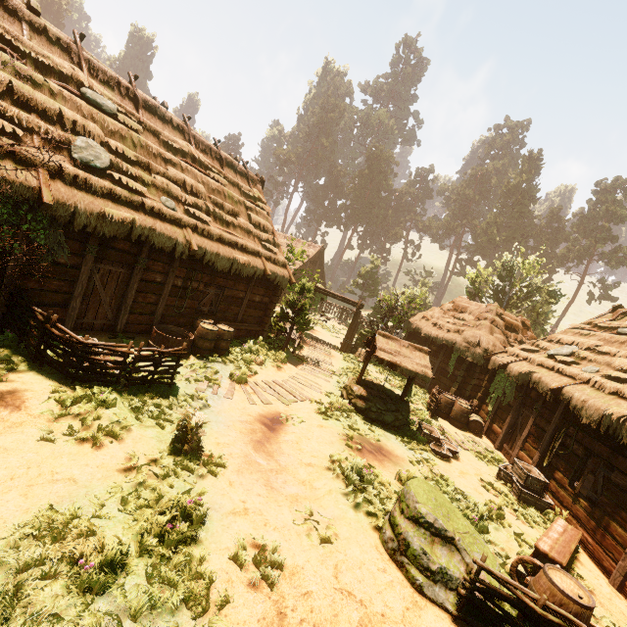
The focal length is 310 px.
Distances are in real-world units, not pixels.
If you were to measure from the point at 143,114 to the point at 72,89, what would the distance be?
2599mm

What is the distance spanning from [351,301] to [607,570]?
16.1 metres

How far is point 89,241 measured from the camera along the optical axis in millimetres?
8352

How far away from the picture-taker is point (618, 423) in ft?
26.0

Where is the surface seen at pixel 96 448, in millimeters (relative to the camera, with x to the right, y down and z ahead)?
(-3566, 2214, 5152)

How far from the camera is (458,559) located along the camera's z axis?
5152mm

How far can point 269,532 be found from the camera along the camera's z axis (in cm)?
497

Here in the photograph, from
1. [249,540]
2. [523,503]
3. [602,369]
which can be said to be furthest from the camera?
[602,369]

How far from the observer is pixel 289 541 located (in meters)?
4.95

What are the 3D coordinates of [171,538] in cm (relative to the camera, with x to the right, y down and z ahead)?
(-181, 287, 400)

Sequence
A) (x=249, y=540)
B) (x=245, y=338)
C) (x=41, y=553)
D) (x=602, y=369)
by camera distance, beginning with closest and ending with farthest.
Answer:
(x=41, y=553) → (x=249, y=540) → (x=602, y=369) → (x=245, y=338)

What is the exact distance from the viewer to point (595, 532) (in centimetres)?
783

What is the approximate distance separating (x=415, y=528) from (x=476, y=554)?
1.21 meters

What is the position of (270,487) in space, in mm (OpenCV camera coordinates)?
(-811, 3309, 5965)

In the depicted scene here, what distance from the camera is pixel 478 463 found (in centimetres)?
1095

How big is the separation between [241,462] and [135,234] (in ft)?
22.8

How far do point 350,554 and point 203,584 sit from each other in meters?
2.49

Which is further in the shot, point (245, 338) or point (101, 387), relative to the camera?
point (245, 338)

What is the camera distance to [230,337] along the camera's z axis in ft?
37.6

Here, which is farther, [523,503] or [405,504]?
[523,503]

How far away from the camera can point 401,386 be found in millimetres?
16969

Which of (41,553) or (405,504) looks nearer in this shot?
(41,553)

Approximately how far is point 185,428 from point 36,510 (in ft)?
8.35
